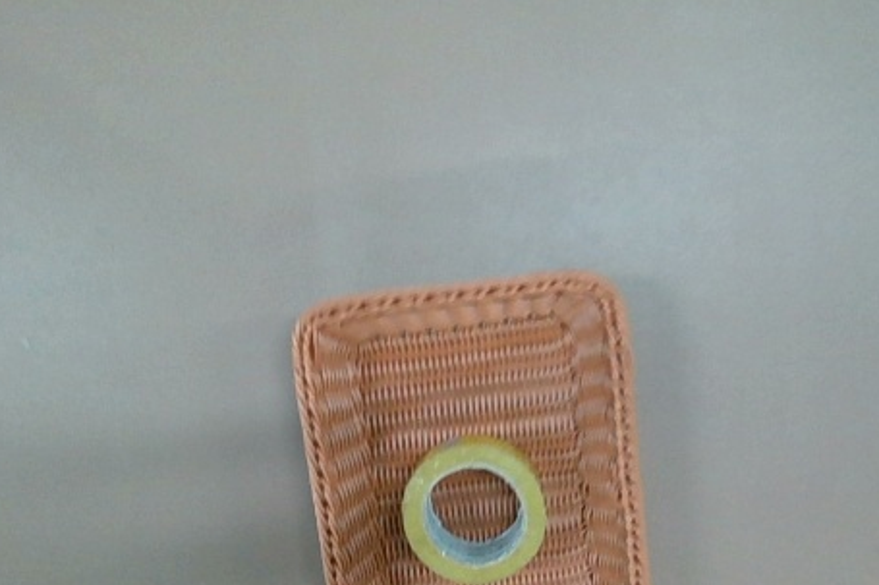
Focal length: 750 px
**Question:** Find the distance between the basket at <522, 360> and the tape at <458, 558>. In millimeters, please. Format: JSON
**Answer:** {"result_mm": 164}

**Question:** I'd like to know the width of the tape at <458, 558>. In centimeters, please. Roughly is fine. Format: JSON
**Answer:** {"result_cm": 11}

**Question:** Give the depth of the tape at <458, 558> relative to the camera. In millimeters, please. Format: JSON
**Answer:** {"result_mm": 580}

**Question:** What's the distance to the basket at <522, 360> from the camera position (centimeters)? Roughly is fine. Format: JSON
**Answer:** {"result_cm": 60}

